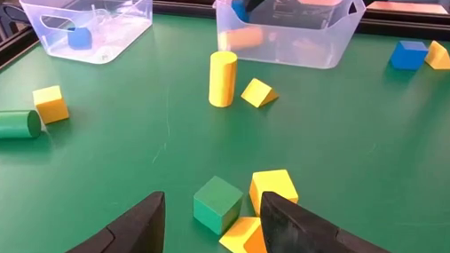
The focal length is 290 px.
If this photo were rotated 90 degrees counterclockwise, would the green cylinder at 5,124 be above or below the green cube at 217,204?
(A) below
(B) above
(A) below
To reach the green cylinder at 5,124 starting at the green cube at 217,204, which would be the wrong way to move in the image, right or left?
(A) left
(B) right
(B) right
